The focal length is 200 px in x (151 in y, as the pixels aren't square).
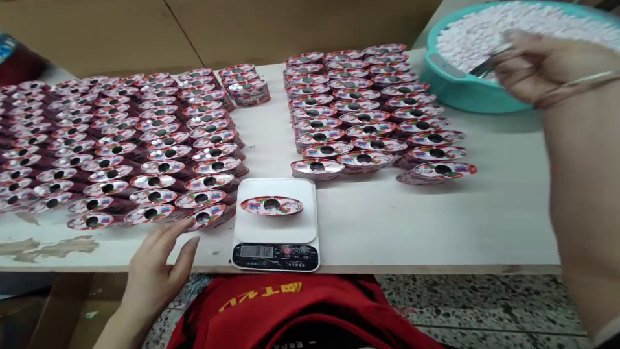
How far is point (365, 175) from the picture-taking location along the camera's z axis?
0.41m

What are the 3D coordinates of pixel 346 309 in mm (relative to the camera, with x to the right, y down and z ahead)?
(26, 140, 175)

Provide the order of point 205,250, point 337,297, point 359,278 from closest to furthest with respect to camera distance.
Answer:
point 337,297
point 205,250
point 359,278

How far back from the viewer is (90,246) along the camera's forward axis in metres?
0.34

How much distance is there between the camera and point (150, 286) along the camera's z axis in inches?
8.09

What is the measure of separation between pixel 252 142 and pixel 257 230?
0.806ft

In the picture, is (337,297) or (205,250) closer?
(337,297)

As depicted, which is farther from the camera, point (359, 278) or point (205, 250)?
point (359, 278)

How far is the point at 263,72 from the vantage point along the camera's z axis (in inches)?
20.42

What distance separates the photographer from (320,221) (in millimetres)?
386

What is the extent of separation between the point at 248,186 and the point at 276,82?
1.246 feet

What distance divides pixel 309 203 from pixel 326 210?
0.05 meters

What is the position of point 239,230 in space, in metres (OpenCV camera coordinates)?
(-0.125, 0.126, 0.340)

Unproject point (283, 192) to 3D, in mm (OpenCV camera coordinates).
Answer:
(-49, 41, 360)

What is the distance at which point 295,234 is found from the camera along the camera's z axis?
0.35m

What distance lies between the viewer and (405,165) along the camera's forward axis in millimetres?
410

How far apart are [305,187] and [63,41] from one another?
2467mm

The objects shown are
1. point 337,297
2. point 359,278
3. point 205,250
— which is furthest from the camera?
point 359,278

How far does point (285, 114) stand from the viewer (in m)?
0.47

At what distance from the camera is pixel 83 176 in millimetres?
345

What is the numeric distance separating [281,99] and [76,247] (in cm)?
61.5

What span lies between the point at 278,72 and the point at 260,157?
33.0 centimetres
